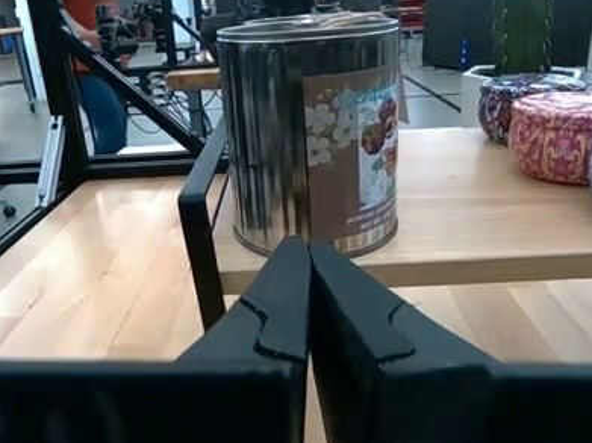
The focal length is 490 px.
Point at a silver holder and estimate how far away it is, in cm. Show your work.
Pixel: (311, 135)
Endpoints: (229, 142), (397, 130)
Apparent size = √((397 - 229)² + (142 - 130)²) = 168 px
Actual size ≈ 6.6 cm
Distance = focal length × actual size / apparent size = 490 × 6.6 / 168 = 19.2 cm
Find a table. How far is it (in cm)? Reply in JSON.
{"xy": [121, 226], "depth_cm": 60.6}
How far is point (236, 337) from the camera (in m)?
0.063
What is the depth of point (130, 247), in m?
0.548
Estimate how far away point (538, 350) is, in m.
0.354
